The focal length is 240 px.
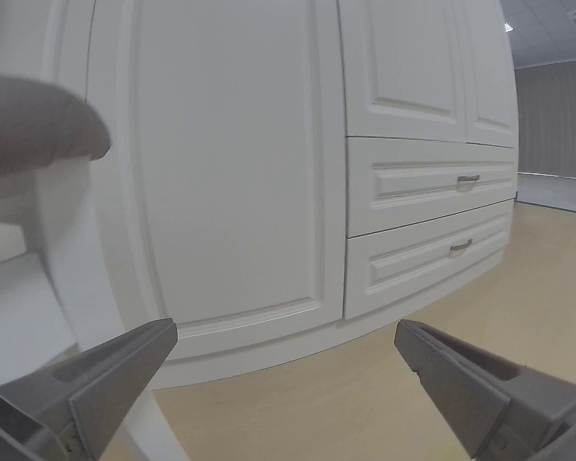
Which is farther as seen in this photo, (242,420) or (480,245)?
(480,245)

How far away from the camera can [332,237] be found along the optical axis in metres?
0.434

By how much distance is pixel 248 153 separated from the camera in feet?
1.128

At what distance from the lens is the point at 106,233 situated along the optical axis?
0.299 metres

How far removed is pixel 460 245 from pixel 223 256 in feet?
2.004

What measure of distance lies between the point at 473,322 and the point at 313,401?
45.9 cm

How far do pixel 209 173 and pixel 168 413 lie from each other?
1.408ft

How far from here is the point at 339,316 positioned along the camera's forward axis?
0.493 m

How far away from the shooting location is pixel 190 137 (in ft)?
1.013

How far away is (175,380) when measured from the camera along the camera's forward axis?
16.20 inches

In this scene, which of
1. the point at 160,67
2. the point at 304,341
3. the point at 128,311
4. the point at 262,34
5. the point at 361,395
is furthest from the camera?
the point at 304,341

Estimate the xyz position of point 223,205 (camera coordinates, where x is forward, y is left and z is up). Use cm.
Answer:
(35.1, 9.6, 3.6)

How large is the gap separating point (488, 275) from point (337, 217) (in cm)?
73.2

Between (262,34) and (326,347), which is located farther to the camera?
(326,347)

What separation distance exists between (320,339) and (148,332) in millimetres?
483

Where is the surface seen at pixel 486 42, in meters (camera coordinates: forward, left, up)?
(0.487, -0.633, 0.569)

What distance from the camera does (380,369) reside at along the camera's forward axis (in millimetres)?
451

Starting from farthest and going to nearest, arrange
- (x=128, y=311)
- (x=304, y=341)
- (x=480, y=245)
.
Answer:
(x=480, y=245)
(x=304, y=341)
(x=128, y=311)

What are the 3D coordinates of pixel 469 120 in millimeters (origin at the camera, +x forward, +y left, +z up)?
(513, -489, 281)

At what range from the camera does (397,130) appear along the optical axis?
429 millimetres

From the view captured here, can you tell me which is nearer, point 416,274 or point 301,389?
point 301,389

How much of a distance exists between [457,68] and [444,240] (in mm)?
448

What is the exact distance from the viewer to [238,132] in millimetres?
330
